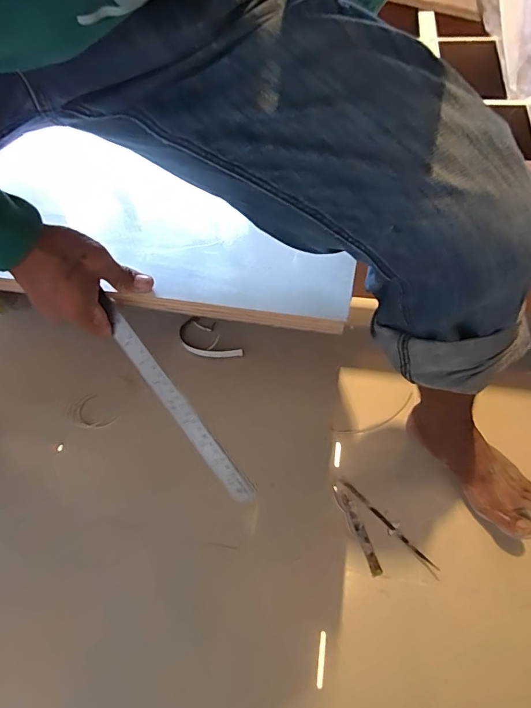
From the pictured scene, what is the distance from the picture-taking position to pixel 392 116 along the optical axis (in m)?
0.28

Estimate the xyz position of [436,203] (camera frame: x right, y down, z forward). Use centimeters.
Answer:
(11.4, -10.1, 28.5)

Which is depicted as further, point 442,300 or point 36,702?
point 36,702

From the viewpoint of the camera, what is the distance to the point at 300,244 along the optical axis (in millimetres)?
384

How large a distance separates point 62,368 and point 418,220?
0.95 metres

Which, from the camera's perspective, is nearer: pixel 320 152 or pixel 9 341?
pixel 320 152

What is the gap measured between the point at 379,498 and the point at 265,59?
22.40 inches

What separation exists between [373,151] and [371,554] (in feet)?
1.72

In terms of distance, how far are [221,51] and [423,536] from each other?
61.0 centimetres

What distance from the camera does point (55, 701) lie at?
28.30 inches

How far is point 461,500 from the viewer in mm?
621

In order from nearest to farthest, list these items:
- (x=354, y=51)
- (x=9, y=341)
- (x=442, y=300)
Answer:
(x=354, y=51), (x=442, y=300), (x=9, y=341)

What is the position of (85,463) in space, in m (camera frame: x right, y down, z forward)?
(-0.409, 0.248, 0.965)

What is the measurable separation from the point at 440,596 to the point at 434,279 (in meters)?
0.45

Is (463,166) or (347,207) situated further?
(347,207)

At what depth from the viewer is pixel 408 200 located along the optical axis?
29.0 centimetres

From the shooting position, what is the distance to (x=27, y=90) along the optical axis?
0.32 metres

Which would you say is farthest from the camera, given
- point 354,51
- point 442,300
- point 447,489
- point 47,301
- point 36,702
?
point 36,702

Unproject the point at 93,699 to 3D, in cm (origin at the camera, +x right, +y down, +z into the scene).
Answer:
(-29.9, 60.2, 74.2)

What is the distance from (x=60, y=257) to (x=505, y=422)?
2.085ft

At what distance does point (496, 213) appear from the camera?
27.9 cm

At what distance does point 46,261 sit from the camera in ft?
1.27

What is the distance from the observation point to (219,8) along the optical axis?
0.925 ft
